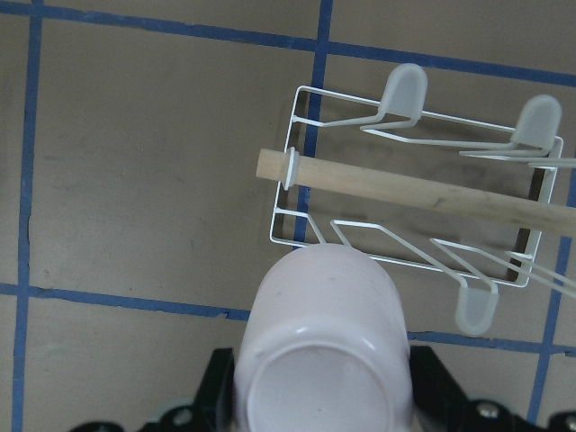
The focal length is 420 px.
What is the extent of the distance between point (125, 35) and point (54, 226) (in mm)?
175

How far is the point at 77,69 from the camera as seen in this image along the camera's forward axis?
1.140ft

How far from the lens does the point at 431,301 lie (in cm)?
37.7

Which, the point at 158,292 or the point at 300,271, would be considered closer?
the point at 300,271

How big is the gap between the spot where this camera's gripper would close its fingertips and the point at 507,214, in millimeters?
110

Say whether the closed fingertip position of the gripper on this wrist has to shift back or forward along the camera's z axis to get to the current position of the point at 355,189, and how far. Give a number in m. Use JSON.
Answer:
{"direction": "forward", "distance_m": 0.031}

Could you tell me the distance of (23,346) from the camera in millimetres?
375

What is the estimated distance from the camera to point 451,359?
0.383 m

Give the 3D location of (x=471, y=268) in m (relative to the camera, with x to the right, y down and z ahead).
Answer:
(0.159, 0.049, 0.372)

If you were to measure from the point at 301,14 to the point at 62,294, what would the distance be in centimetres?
32.0

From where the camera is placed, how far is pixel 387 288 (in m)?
0.170

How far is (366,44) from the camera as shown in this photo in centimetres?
35.0

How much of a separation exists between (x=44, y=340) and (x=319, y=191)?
28.3 centimetres

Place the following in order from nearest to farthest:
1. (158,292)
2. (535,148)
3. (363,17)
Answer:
(535,148)
(363,17)
(158,292)

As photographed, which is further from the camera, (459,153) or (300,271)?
(459,153)

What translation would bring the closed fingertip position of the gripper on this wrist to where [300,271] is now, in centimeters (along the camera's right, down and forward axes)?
(-0.8, -3.7, 0.8)

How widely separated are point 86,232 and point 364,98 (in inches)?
10.52

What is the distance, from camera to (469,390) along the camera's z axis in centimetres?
38.7

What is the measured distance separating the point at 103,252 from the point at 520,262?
0.372 m

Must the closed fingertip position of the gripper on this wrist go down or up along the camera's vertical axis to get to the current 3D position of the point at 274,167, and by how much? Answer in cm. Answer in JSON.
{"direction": "up", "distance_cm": 8.1}

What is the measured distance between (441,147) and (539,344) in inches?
8.10

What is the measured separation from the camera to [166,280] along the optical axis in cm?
37.0

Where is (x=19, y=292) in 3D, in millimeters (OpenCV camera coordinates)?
(-244, 71, 369)

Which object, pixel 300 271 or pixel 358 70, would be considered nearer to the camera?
pixel 300 271

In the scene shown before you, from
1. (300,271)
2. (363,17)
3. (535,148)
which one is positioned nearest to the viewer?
(300,271)

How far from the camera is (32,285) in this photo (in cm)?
36.8

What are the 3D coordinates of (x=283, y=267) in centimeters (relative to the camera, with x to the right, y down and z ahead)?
(-0.4, 2.3, 17.7)
